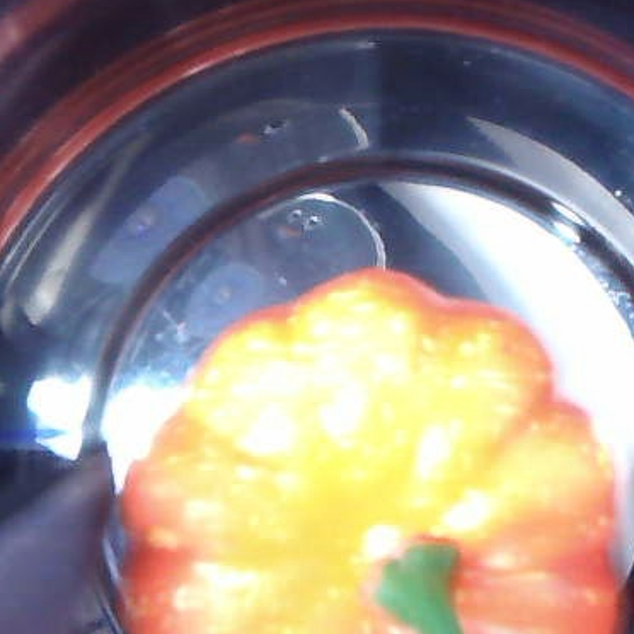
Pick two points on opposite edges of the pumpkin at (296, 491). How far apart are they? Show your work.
Real size ~ 7.1 cm
Edge pixels: (123, 491), (614, 491)
Size in the image = 614 - 123 = 491 px
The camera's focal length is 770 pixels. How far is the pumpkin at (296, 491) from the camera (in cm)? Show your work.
Depth = focal length * real size / size in the image = 770 * 7.1 / 491 = 11.1 cm
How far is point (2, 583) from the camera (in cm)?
9.5
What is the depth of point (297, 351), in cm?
11.3
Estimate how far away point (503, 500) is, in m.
0.11
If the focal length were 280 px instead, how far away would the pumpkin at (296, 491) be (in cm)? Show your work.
Depth = focal length * real size / size in the image = 280 * 7.1 / 491 = 4.0 cm
